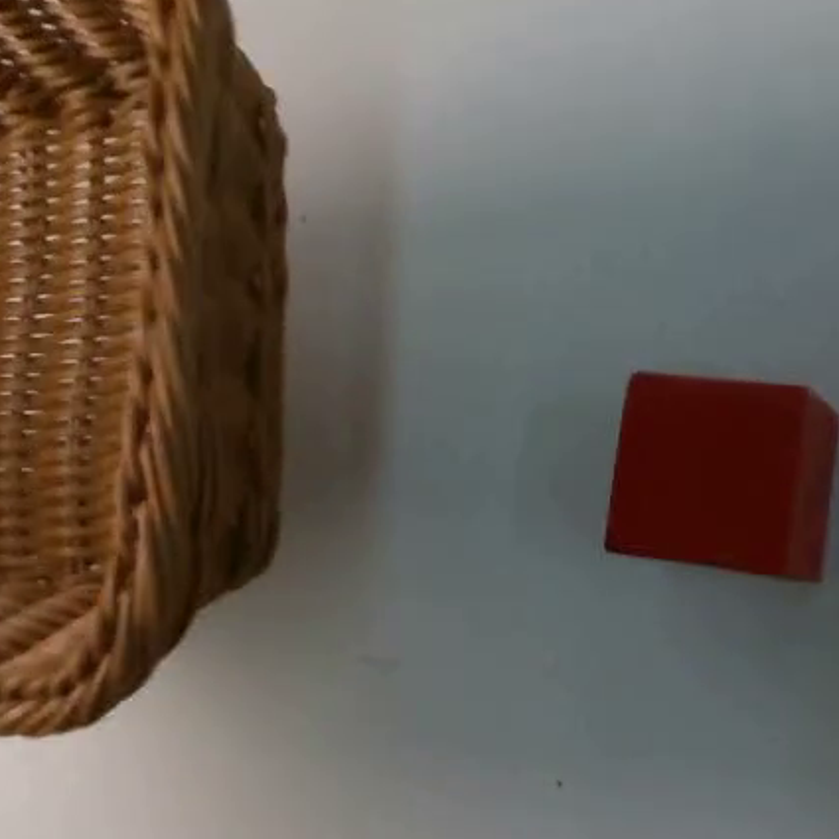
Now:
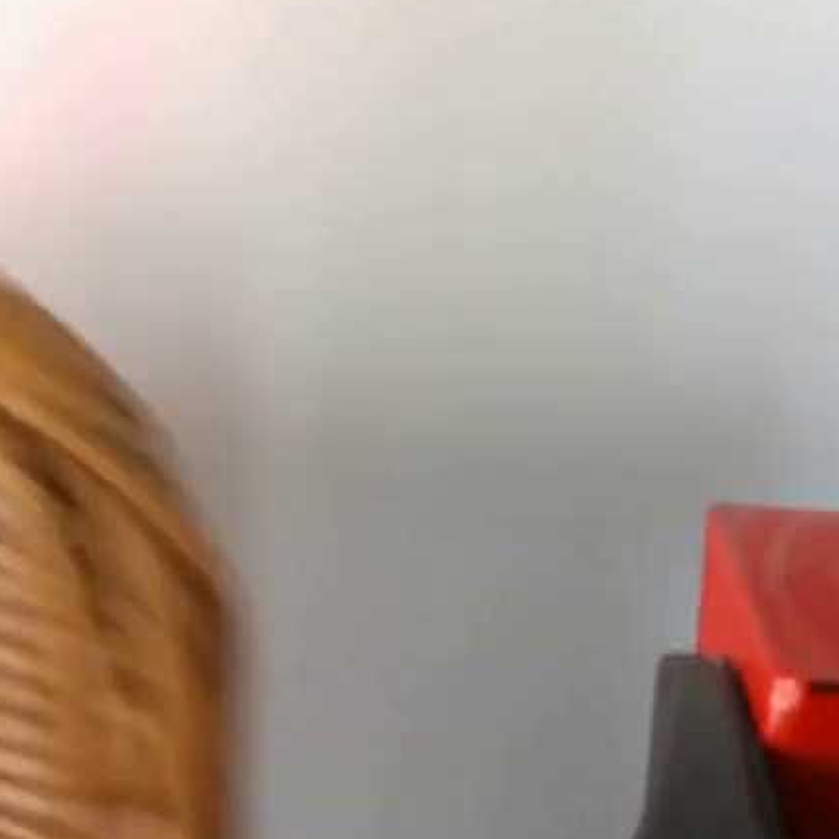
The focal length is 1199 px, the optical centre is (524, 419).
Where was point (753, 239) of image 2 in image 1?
[675, 30]
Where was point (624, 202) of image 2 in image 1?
[597, 28]
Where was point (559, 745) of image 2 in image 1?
[586, 372]
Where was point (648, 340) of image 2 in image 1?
[618, 105]
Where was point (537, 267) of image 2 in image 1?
[551, 78]
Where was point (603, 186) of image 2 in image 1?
[584, 22]
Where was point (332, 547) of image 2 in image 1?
[445, 272]
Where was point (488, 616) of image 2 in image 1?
[537, 297]
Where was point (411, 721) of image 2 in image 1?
[495, 373]
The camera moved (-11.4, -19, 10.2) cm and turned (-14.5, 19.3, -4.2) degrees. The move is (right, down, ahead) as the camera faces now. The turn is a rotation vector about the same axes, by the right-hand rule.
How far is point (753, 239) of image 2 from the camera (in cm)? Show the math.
Match in image 1: (675, 30)
Lens distortion: small
Corrected for the turn = (675, 30) rotated by (14.5, -19.3, 4.2) degrees = (303, -355)
Shift in y = -355 − 239 = -594 px
Pixels from centre = -355 − 419 = -774 px
Depth = (focal length × move down − pixels from centre × move ahead) / shift = (1199 × (-19) − (-774) × 10.2) / (-594) = (-22781 − (-7894.8)) / (-594) = -14886.2 / (-594) = 25.1 cm
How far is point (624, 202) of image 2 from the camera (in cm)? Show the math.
Match in image 1: (597, 28)
Lens distortion: small
Corrected for the turn = (597, 28) rotated by (14.5, -19.3, 4.2) degrees = (212, -380)
Shift in y = -380 − 202 = -582 px
Pixels from centre = -380 − 419 = -799 px
Depth = (focal length × move down − pixels from centre × move ahead) / shift = (1199 × (-19) − (-799) × 10.2) / (-582) = (-22781 − (-8149.8)) / (-582) = -14631.2 / (-582) = 25.1 cm
